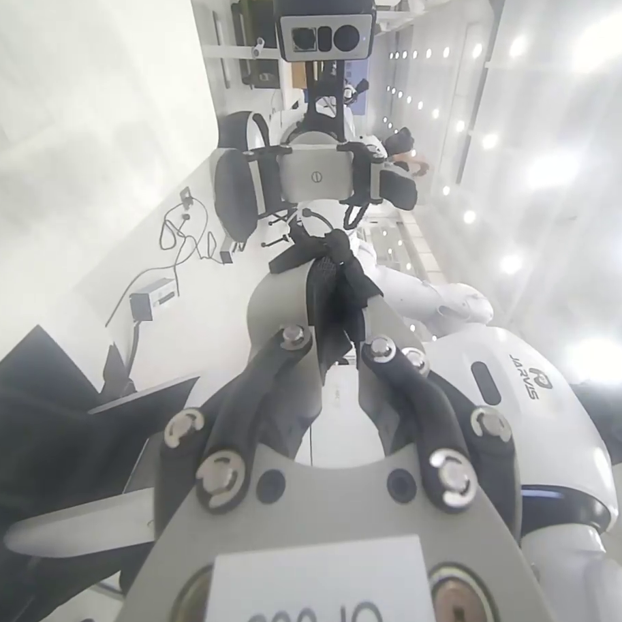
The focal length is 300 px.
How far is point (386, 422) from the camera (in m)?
0.084
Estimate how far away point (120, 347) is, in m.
1.329
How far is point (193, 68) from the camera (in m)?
0.554
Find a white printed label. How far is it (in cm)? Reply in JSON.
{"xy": [371, 585], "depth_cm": 4.6}
